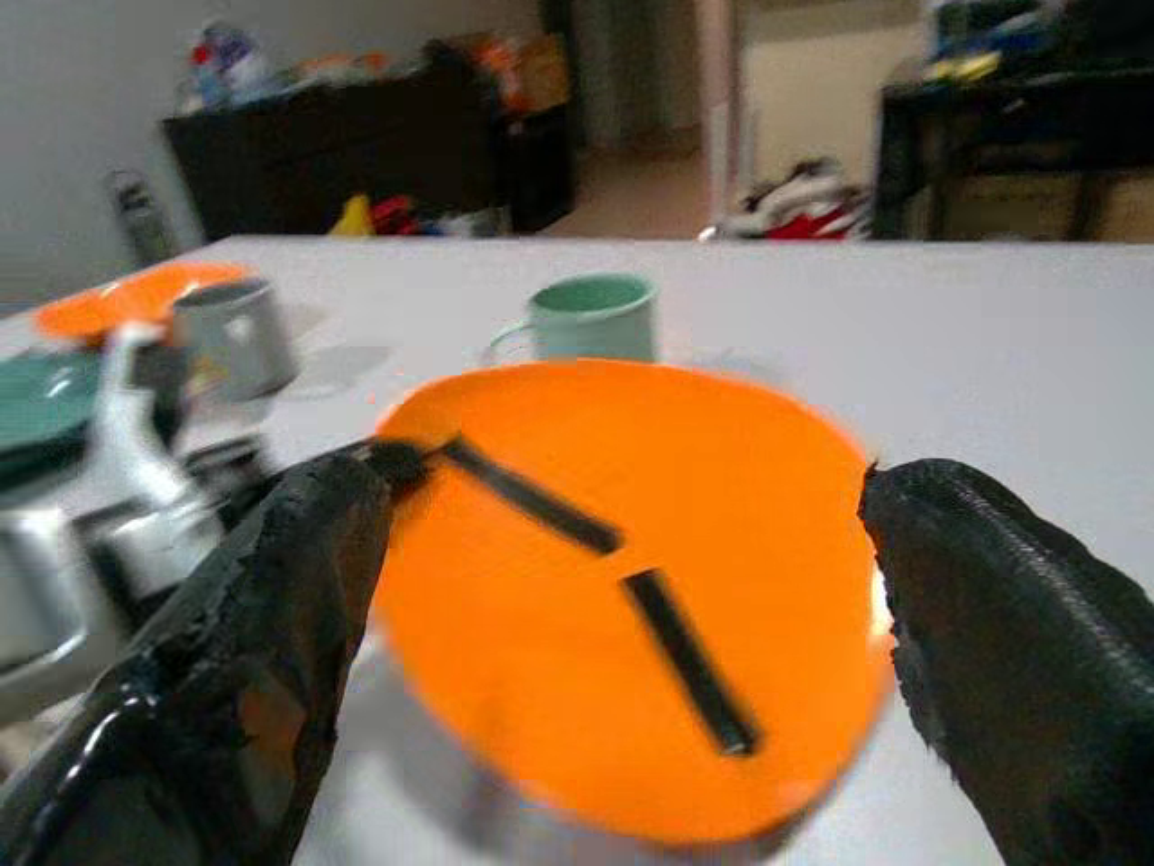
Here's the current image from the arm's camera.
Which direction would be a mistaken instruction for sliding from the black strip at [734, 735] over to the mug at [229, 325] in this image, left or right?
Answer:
Right
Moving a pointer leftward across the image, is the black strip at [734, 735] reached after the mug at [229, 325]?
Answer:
No
